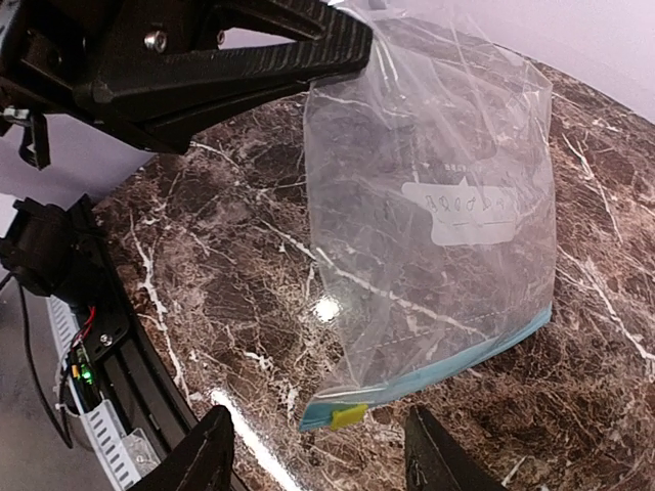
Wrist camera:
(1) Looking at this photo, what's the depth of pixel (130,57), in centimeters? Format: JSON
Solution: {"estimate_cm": 8}
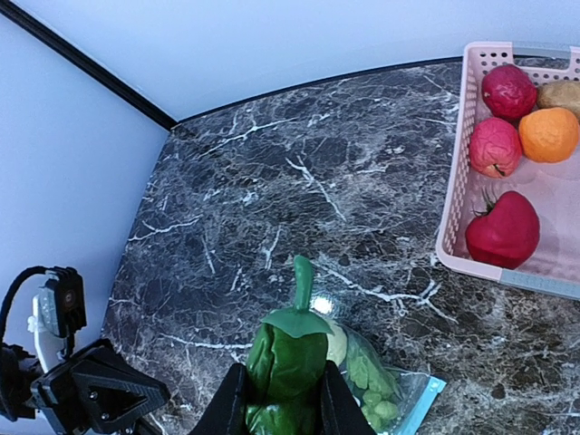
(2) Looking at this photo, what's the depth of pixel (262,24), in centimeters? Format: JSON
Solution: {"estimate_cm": 49}
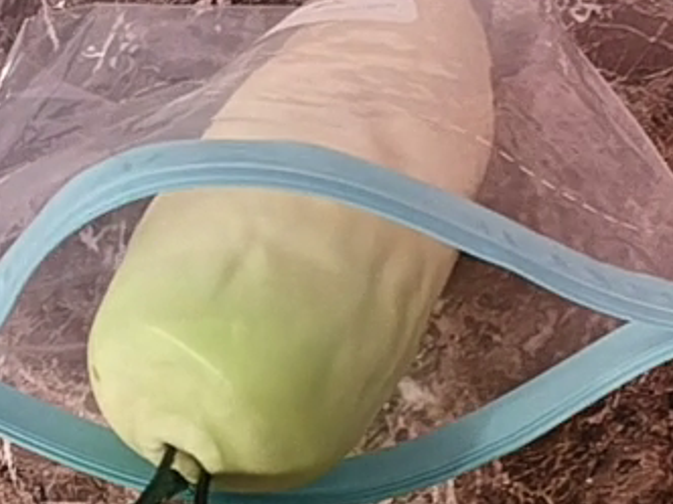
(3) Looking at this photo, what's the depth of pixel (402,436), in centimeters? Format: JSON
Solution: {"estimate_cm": 22}
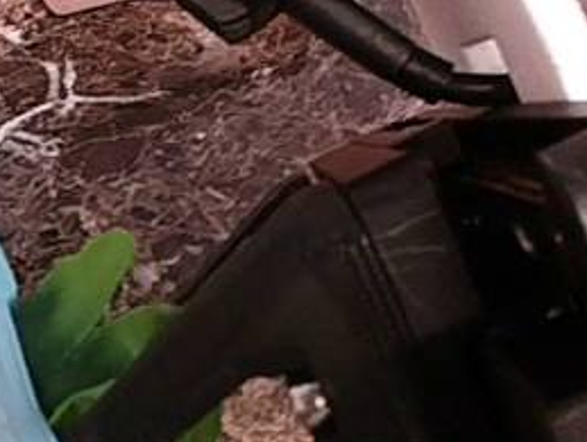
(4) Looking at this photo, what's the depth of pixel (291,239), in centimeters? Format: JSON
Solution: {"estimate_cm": 8}
